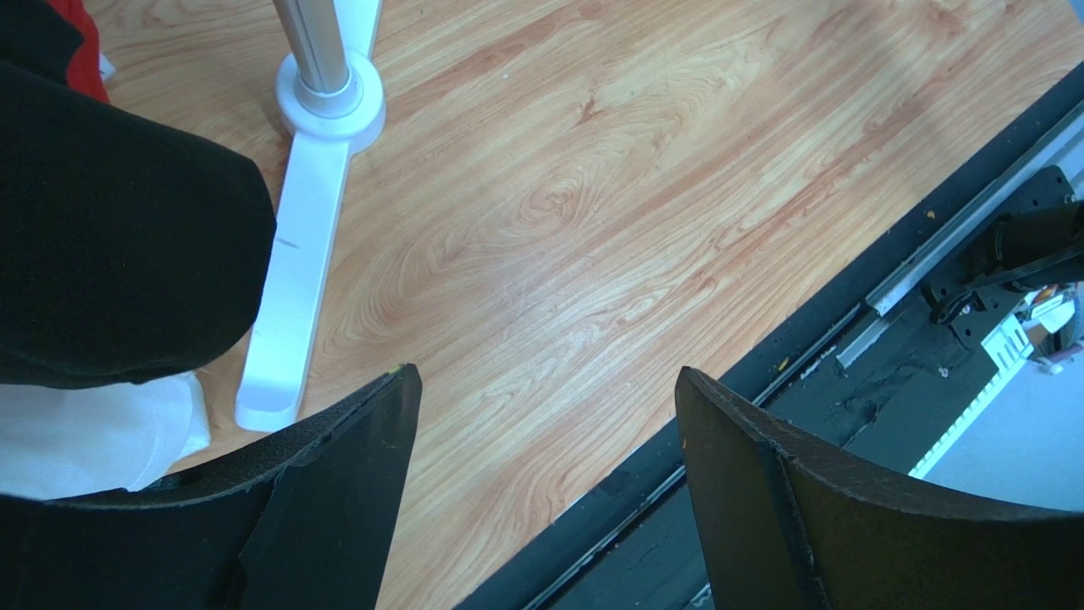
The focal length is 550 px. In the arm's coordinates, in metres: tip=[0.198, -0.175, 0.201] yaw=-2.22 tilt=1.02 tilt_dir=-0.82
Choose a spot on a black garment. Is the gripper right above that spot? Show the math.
Black garment: pixel (137, 217)
Spot straight below the gripper: (464, 379)
Gap right in the image ≈ -0.095 m
Gap up in the image ≈ 0.034 m
Image right, in the arm's axes = (cos(yaw), sin(yaw)) = (cos(-2.22), sin(-2.22)) = (-0.605, -0.797)
Image up, in the arm's axes = (-sin(yaw), cos(yaw)) = (0.797, -0.605)
Move = gap right × image right + gap up × image up = -0.095 × (-0.605, -0.797) + 0.034 × (0.797, -0.605) = (0.085, 0.055) m
Target = tip + move = (0.198, -0.175) + (0.085, 0.055) = (0.283, -0.120) m
Length of the move = √(0.085² + 0.055²) = 0.101 m
Lined up (within 0.02 m)? 0.101 ≥ 0.02, so no
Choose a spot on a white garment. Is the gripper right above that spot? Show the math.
White garment: pixel (96, 439)
Spot straight below the gripper: (464, 379)
Gap right in the image ≈ -0.133 m
Gap up in the image ≈ -0.020 m
Image right, in the arm's axes = (cos(yaw), sin(yaw)) = (cos(-2.22), sin(-2.22)) = (-0.605, -0.797)
Image up, in the arm's axes = (-sin(yaw), cos(yaw)) = (0.797, -0.605)
Move = gap right × image right + gap up × image up = -0.133 × (-0.605, -0.797) + (-0.020) × (0.797, -0.605) = (0.065, 0.118) m
Target = tip + move = (0.198, -0.175) + (0.065, 0.118) = (0.263, -0.057) m
Length of the move = √(0.065² + 0.118²) = 0.135 m
Lined up (within 0.02 m)? 0.135 ≥ 0.02, so no
